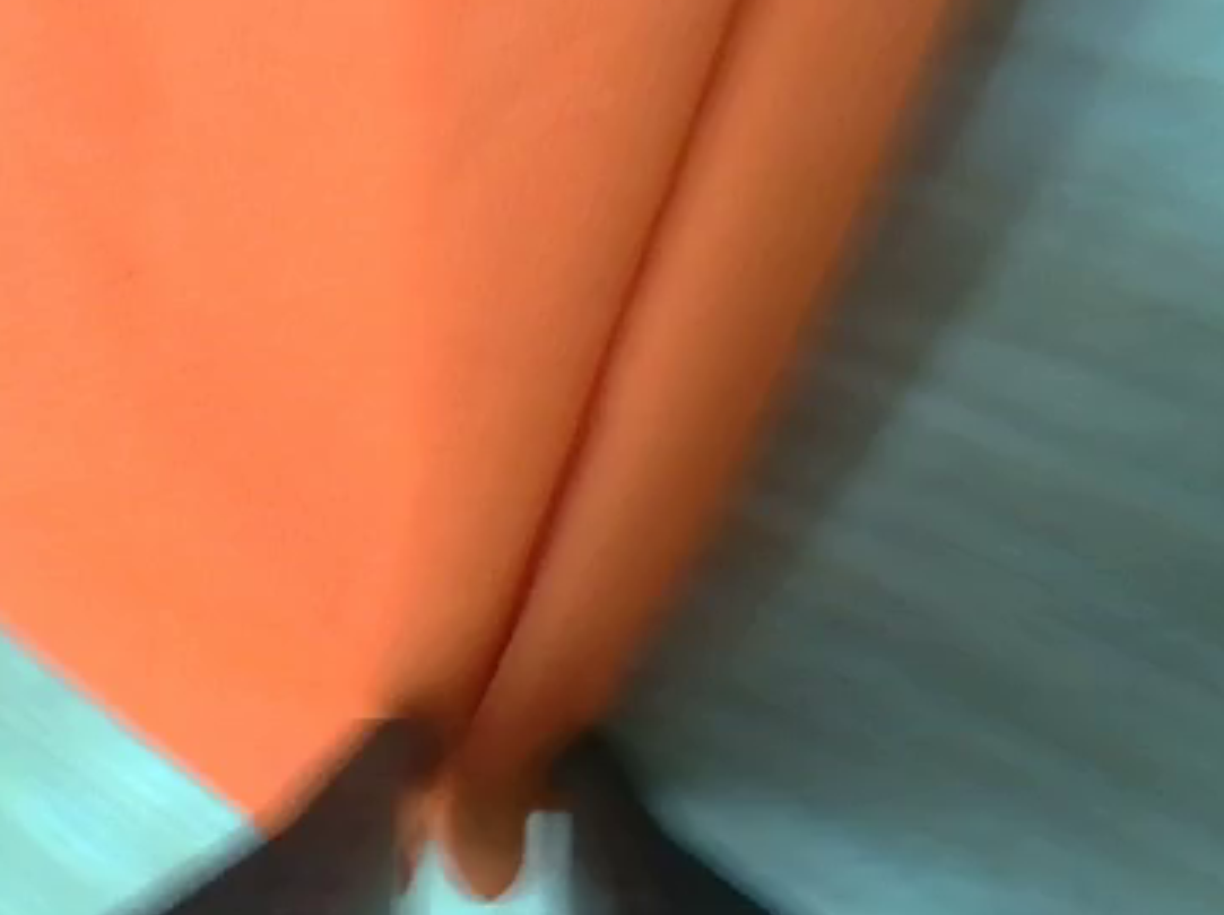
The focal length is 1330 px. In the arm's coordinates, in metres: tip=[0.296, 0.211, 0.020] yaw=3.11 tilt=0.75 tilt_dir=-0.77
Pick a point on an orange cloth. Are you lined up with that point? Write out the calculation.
Orange cloth: pixel (269, 215)
Spot straight below the gripper: (490, 746)
Error right in the image ≈ -0.032 m
Error up in the image ≈ 0.056 m
Image right, in the arm's axes = (cos(yaw), sin(yaw)) = (cos(3.11), sin(3.11)) = (-1.000, 0.032)
Image up, in the arm's axes = (-sin(yaw), cos(yaw)) = (-0.032, -1.000)
Move = error right × image right + error up × image up = -0.032 × (-1.000, 0.032) + 0.056 × (-0.032, -1.000) = (0.030, -0.057) m
Goal = tip + move = (0.296, 0.211) + (0.030, -0.057) = (0.326, 0.154) m
Distance to move = √(0.030² + (-0.057)²) = 0.064 m
Lined up (within 0.02 m)? 0.064 ≥ 0.02, so no
